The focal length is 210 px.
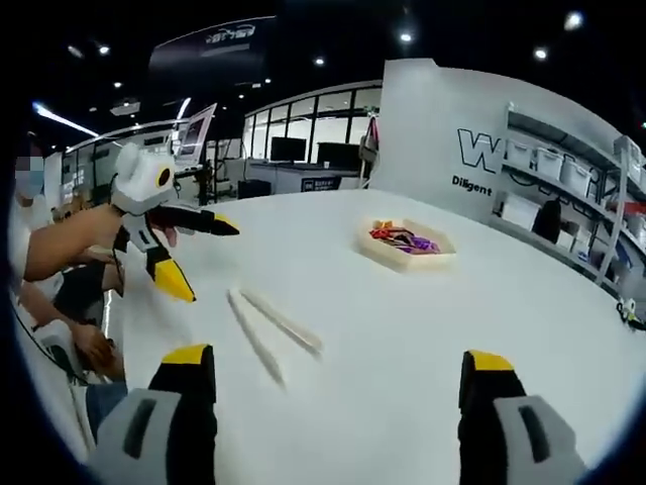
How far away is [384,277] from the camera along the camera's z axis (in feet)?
1.014

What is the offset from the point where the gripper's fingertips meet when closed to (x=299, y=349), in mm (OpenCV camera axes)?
(-43, 30, 51)

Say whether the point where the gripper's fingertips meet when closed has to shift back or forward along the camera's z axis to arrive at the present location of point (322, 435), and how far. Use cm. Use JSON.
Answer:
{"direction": "back", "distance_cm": 2.2}

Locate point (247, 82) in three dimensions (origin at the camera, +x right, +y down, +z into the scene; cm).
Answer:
(-30.4, -60.5, 51.3)

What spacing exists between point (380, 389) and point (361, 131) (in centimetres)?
378.3

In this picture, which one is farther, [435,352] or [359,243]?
[359,243]

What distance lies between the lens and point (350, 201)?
786 millimetres

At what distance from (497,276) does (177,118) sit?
6.706 m

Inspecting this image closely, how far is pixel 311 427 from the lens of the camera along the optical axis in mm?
111

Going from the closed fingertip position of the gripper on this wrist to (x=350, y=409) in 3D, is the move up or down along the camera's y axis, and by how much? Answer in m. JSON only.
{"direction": "down", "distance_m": 0.060}

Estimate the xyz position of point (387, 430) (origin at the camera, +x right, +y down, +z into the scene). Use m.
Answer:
(0.038, 0.127, 0.111)

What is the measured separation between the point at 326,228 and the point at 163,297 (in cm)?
35.5

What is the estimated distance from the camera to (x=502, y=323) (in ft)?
0.722

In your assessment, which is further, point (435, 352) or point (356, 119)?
point (356, 119)

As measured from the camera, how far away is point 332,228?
47.6 centimetres

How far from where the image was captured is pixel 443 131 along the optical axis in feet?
6.536

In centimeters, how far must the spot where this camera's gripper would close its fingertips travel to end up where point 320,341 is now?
7.3

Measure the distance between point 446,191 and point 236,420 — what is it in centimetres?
272.7

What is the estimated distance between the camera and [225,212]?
0.525 metres

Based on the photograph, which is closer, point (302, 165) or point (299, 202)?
point (299, 202)

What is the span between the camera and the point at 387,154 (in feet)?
8.220

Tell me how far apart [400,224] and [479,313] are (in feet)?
0.970

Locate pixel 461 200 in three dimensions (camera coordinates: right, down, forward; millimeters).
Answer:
(1523, -652, 2161)

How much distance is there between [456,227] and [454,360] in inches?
24.34

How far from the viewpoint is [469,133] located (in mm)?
1806

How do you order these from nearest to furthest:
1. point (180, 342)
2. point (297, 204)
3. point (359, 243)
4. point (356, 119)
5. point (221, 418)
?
point (221, 418) → point (180, 342) → point (359, 243) → point (297, 204) → point (356, 119)

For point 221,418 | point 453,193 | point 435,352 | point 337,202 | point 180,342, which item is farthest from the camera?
point 453,193
